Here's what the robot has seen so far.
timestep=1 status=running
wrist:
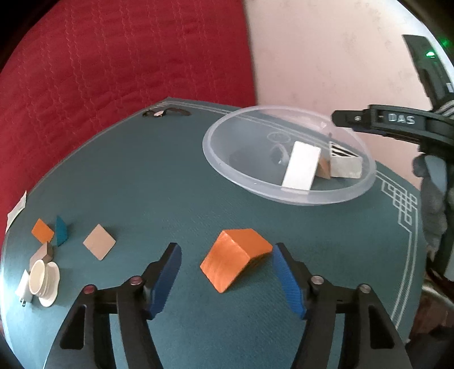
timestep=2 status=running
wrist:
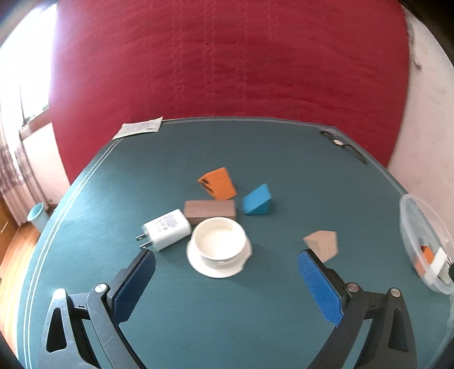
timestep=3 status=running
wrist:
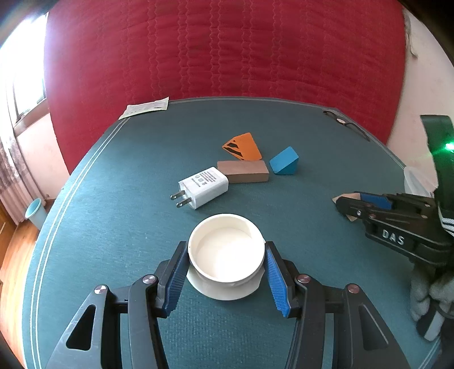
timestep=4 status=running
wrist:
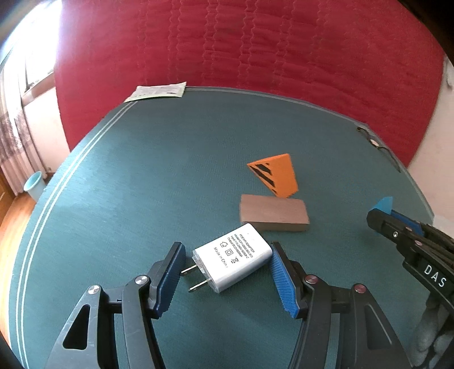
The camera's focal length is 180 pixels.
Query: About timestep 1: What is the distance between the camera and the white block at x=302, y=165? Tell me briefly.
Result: The white block at x=302, y=165 is at a depth of 16.8cm.
